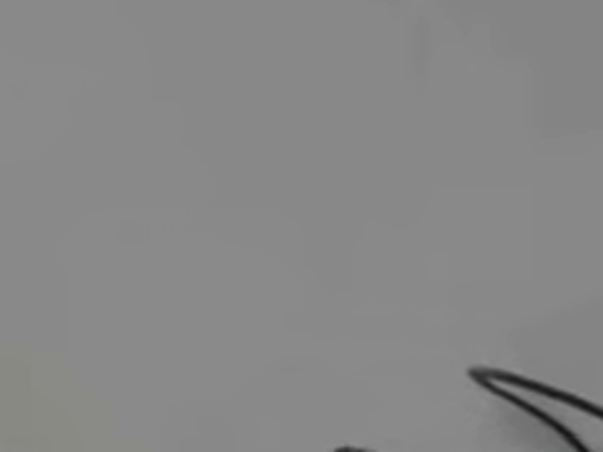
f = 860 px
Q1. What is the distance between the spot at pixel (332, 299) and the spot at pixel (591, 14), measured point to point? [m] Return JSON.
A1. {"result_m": 0.276}

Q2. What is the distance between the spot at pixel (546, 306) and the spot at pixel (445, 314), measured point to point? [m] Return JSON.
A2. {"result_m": 0.078}

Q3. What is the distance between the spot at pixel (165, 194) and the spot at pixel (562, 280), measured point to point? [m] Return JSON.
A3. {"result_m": 0.312}

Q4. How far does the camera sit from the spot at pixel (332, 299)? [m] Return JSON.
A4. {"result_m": 0.684}

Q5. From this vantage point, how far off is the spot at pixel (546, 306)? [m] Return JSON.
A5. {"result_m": 0.714}

